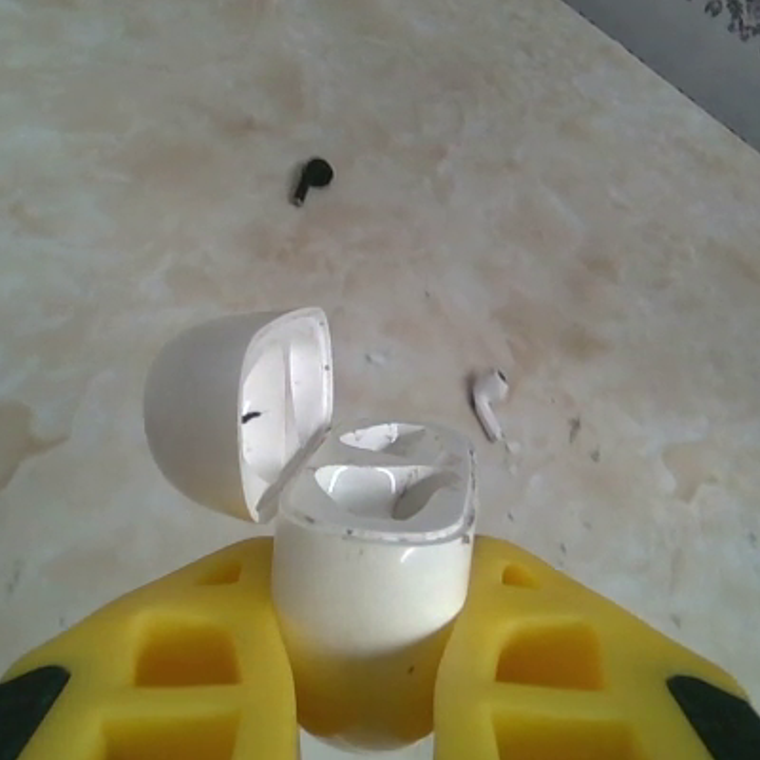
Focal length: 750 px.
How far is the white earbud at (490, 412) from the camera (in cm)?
34.2
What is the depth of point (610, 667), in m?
0.064
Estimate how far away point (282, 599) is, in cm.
7.2
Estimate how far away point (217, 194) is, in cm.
36.3
